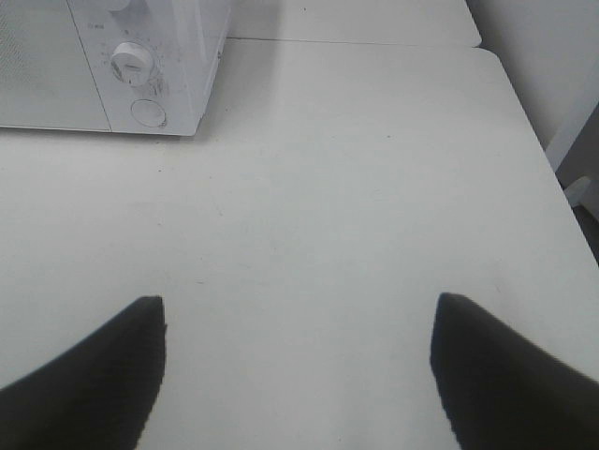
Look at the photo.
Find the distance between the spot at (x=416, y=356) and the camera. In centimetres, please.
Roughly 37.0 centimeters
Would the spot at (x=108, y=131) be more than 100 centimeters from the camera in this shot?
No
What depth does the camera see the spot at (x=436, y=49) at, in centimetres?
Roughly 69.2 centimeters
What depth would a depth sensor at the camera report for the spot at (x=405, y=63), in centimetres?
Roughly 66.4 centimeters
